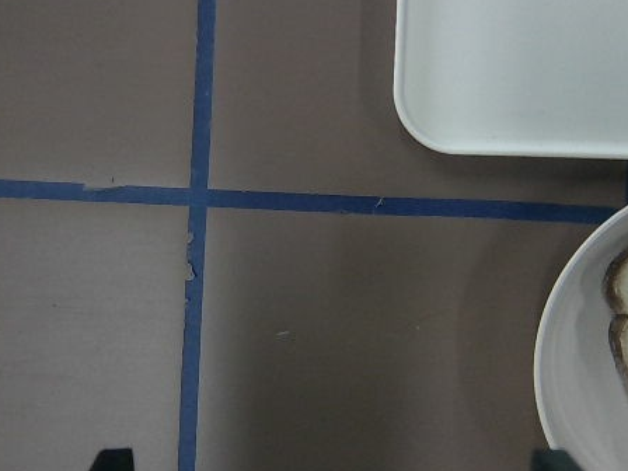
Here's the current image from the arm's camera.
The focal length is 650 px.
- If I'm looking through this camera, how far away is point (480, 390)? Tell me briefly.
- From where the picture was taken, point (480, 390) is about 37.0 centimetres away.
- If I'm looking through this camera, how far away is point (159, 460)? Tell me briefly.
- From where the picture was taken, point (159, 460) is about 36.6 centimetres away.
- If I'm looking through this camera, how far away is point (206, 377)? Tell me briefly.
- From where the picture was taken, point (206, 377) is about 36.4 centimetres away.
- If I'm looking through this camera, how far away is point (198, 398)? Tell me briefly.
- From where the picture was taken, point (198, 398) is about 36.5 centimetres away.
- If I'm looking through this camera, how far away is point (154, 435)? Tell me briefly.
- From where the picture was taken, point (154, 435) is about 36.5 centimetres away.
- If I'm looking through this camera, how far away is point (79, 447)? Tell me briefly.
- From where the picture was taken, point (79, 447) is about 36.4 centimetres away.
